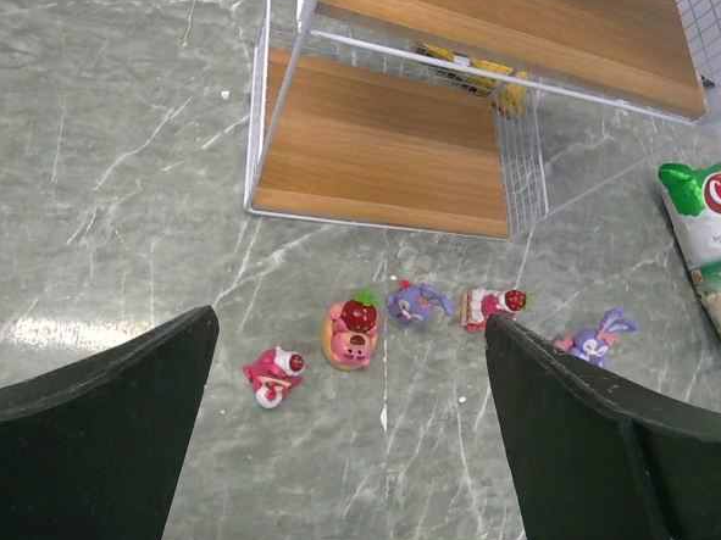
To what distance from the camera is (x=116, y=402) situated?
93 millimetres

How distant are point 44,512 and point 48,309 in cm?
37.3

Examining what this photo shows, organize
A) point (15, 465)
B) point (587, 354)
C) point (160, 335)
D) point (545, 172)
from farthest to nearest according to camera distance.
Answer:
point (545, 172) → point (587, 354) → point (160, 335) → point (15, 465)

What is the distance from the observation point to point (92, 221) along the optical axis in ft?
1.37

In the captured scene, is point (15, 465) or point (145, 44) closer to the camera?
point (15, 465)

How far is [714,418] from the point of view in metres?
0.07

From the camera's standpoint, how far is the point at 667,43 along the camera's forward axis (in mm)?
344

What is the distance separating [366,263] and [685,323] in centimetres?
45.5

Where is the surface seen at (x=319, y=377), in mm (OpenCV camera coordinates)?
(-38, 99, 444)

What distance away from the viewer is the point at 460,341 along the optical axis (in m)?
0.50

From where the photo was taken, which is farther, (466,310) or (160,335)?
(466,310)

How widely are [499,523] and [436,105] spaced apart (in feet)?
1.51

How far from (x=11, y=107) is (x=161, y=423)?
0.44 m

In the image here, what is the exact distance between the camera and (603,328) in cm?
50.0

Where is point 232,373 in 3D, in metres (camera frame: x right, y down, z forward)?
(-0.112, 0.091, 0.420)

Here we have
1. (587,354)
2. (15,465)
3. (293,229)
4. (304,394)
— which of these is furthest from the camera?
(587,354)

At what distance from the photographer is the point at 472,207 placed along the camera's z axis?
0.54 meters

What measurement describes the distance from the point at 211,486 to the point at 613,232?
0.56 m

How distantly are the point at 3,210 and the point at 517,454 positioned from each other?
447 millimetres

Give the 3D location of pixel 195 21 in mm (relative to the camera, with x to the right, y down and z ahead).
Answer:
(-176, -266, 507)

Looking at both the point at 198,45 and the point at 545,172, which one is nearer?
the point at 198,45

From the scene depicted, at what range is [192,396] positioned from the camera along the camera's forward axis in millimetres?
133

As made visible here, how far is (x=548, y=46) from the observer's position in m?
0.30
